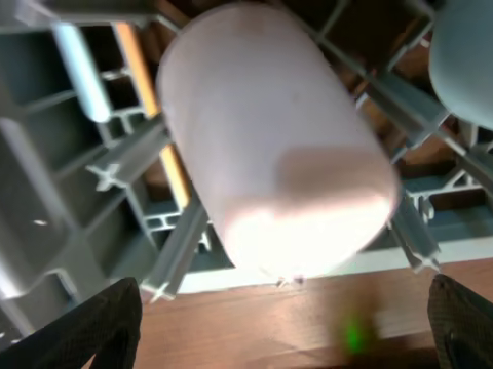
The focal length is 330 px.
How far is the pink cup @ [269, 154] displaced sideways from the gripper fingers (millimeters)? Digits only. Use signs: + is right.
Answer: -5
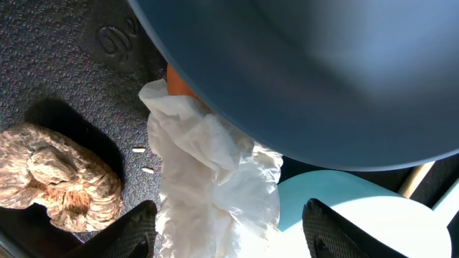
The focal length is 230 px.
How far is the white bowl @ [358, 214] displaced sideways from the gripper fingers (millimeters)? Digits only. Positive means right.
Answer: 60
